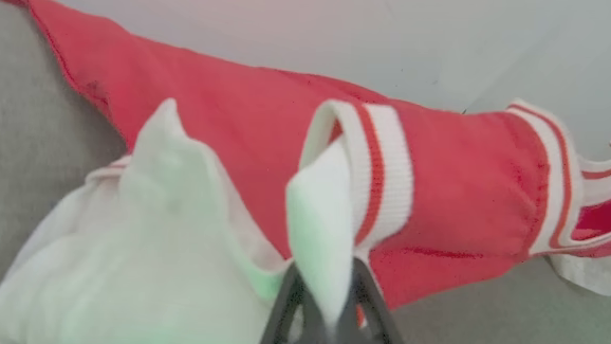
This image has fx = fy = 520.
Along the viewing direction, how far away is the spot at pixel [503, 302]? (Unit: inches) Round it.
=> 15
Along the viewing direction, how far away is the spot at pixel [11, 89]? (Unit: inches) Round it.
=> 11
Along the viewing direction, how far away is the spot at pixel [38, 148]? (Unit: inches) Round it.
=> 10
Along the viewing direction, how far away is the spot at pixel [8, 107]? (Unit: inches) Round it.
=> 11
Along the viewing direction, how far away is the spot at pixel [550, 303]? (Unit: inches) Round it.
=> 17
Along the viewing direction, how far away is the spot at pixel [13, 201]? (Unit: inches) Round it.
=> 9
